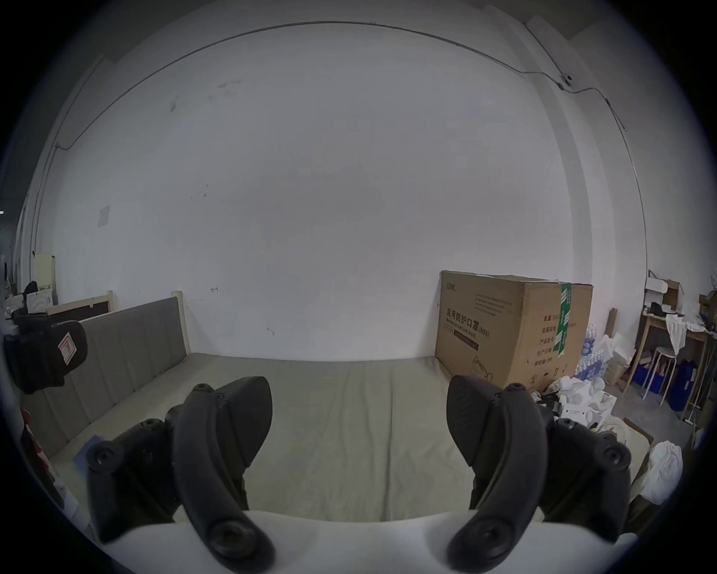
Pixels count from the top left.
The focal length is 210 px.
the spot at pixel (384, 221) minus the spot at pixel (371, 379) depth: 0.139m
the spot at pixel (276, 249) observed depth: 1.014m
the spot at pixel (293, 273) depth estimate: 1.036m
nearer to lens (the spot at pixel (322, 235) / the spot at pixel (323, 380)): the spot at pixel (323, 380)
range to the spot at pixel (310, 140): 0.959m
the spot at pixel (322, 235) to the spot at pixel (310, 140) straight line: 0.552m
